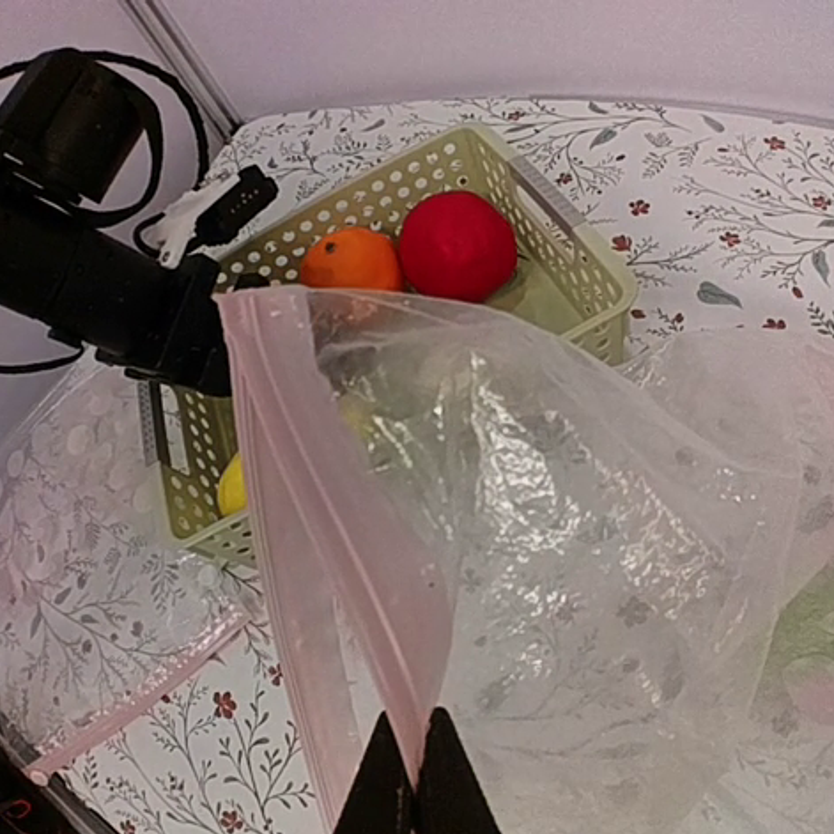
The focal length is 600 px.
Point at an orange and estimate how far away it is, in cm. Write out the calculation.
Pixel: (355, 257)
Edge pixels: (303, 258), (397, 258)
Apparent size = 397 - 303 = 94 px
Actual size ≈ 6.5 cm
Depth = focal length × actual size / apparent size = 600 × 6.5 / 94 = 41.5 cm
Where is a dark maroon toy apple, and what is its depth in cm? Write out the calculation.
Pixel: (457, 247)
Edge pixels: (397, 247), (516, 247)
Apparent size = 516 - 397 = 119 px
Actual size ≈ 7.8 cm
Depth = focal length × actual size / apparent size = 600 × 7.8 / 119 = 39.3 cm
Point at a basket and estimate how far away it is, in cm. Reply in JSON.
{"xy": [571, 287], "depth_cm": 37.0}
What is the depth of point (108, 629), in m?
0.403
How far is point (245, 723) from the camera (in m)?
0.336
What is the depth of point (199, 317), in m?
0.291
